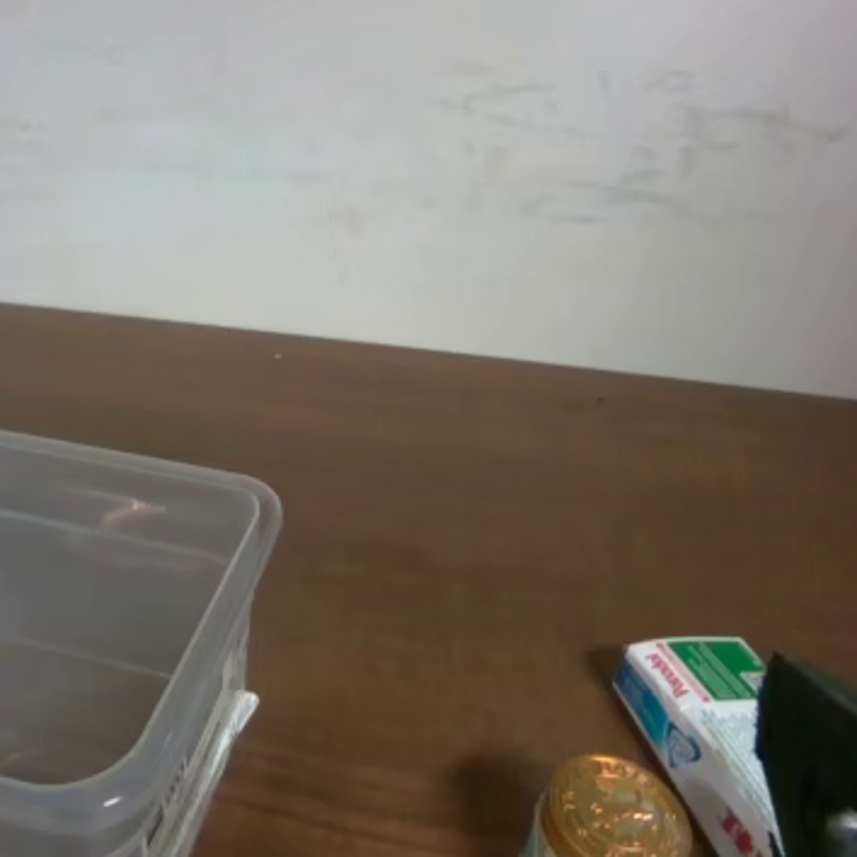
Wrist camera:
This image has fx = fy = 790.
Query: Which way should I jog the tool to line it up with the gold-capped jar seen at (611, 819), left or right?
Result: Right, as far as I can tell.
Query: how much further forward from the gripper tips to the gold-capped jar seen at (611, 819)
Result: Roughly 0.083 m ahead of the tips.
